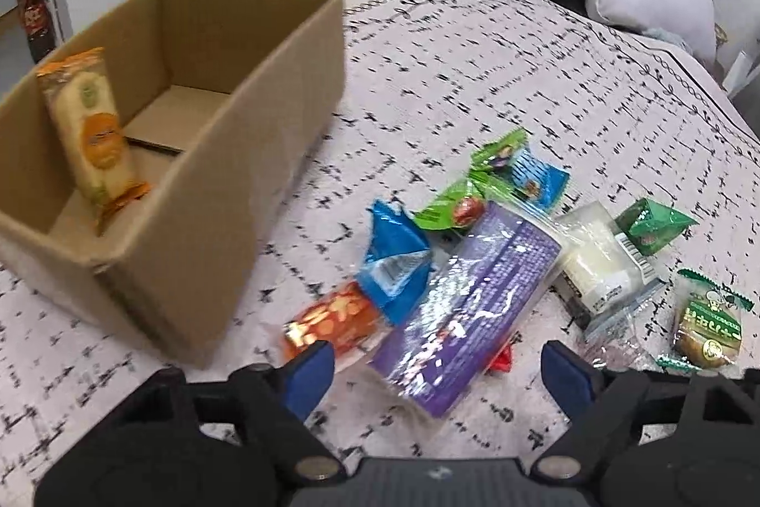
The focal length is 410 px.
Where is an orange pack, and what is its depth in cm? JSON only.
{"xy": [333, 323], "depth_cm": 16.8}
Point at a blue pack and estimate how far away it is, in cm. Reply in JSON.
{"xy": [397, 262], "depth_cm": 18.7}
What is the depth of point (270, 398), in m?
0.081
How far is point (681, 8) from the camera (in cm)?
47.5
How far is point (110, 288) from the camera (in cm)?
8.9
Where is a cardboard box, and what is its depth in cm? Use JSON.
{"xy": [183, 223], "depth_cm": 11.5}
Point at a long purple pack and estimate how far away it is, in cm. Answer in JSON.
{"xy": [472, 295], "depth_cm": 17.0}
